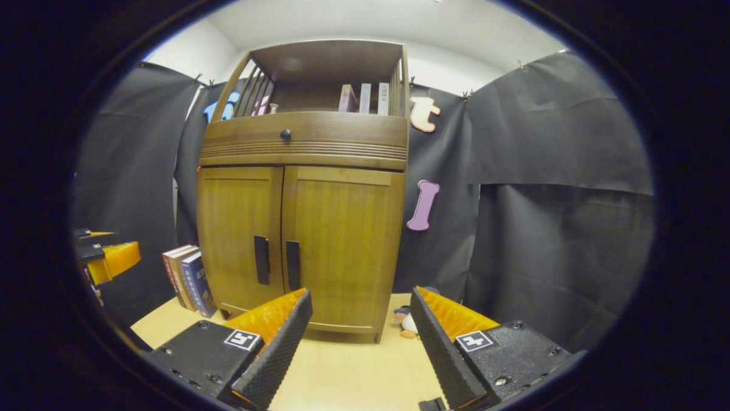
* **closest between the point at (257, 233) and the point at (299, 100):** the point at (257, 233)
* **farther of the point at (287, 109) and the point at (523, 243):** the point at (287, 109)
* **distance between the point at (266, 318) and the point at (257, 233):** 392 mm
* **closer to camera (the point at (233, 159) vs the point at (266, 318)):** the point at (266, 318)
